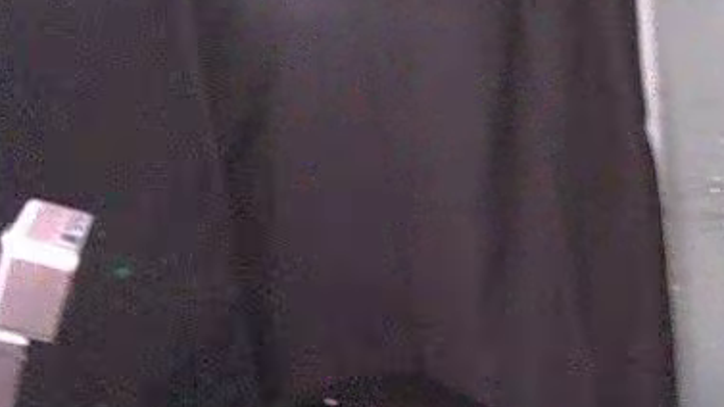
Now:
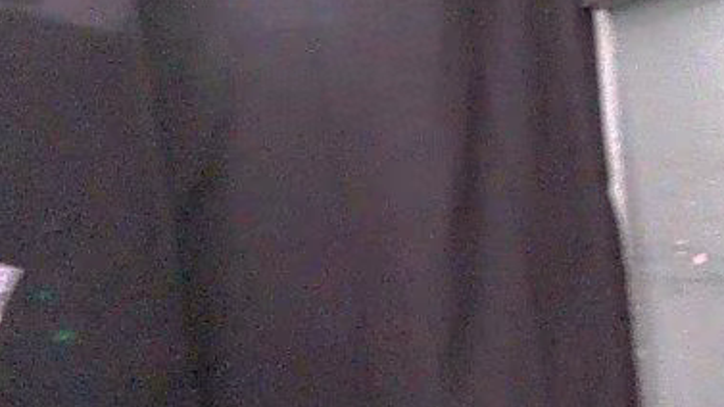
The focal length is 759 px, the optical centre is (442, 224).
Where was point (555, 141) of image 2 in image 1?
[593, 78]
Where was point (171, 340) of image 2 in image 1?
[223, 275]
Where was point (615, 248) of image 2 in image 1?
[651, 185]
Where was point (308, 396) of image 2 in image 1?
[352, 328]
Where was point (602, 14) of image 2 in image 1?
out of view
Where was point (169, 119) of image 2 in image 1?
[214, 63]
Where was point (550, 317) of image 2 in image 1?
[586, 253]
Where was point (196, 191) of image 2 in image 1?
[242, 132]
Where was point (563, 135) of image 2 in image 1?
[601, 72]
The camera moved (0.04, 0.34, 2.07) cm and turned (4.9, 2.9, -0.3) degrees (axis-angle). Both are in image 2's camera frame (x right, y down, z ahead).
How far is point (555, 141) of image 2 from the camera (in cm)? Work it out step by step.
In image 1: (593, 78)
Lens distortion: small
Corrected for the turn = (593, 78) rotated by (-4.9, -2.9, 0.3) degrees = (552, 146)
Shift in y = 146 - 141 = 5 px, too small to triangulate
Estimated depth ~ 85.7 cm
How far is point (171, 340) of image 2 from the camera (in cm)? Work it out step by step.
In image 1: (223, 275)
Lens distortion: small
Corrected for the turn = (223, 275) rotated by (-4.9, -2.9, 0.3) degrees = (178, 341)
Shift in x = 178 - 171 = 7 px, too small to triangulate
Estimated depth ~ 74.9 cm
